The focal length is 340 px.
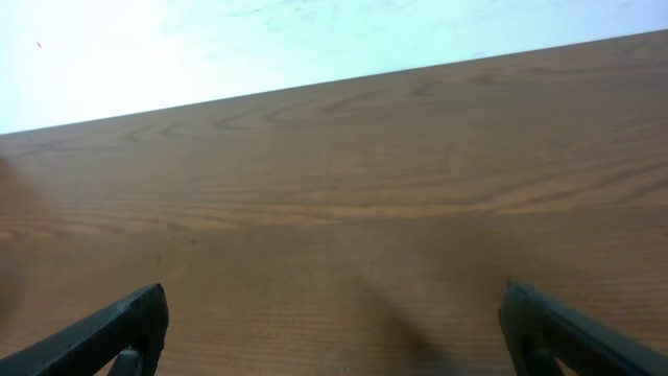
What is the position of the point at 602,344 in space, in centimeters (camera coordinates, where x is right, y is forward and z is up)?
(5.1, 6.3, -3.0)

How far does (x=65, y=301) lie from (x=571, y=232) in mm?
472

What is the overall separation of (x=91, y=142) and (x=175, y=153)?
248 mm

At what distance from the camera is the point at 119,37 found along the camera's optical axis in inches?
24.30

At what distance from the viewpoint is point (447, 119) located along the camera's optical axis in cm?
43.5

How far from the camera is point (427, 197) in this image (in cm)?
33.6

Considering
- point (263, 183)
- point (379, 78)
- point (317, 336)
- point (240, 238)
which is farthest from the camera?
point (379, 78)

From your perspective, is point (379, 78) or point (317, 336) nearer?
point (317, 336)

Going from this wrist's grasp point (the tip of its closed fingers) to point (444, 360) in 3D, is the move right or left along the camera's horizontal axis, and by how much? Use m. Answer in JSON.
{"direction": "right", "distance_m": 0.074}

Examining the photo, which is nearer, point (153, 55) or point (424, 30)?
point (424, 30)

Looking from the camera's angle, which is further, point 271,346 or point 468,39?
point 468,39

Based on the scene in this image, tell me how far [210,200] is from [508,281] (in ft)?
1.078

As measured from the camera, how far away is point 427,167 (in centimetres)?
37.1

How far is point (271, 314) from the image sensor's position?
27.3 cm

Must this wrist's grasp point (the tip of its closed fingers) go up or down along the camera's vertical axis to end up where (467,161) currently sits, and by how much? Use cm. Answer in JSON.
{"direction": "up", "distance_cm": 6.2}

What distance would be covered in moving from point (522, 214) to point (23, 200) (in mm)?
690

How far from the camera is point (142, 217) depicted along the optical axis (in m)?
0.417

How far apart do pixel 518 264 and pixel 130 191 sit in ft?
1.566

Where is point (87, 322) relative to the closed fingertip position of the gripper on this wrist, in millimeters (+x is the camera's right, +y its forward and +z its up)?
(-52, -23, 6)

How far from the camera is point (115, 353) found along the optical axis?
7.6 centimetres

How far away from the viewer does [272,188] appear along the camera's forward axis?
405mm

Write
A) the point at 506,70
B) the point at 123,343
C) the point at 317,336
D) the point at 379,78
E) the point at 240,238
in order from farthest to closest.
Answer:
the point at 379,78, the point at 506,70, the point at 240,238, the point at 317,336, the point at 123,343

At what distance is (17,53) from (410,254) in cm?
86.0

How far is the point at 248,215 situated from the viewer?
37.5cm

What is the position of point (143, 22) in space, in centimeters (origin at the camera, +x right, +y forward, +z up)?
(-33.1, 59.3, 28.9)

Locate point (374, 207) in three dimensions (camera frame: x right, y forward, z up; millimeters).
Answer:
(44, 342, -21)

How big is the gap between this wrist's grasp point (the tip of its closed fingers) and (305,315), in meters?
0.185
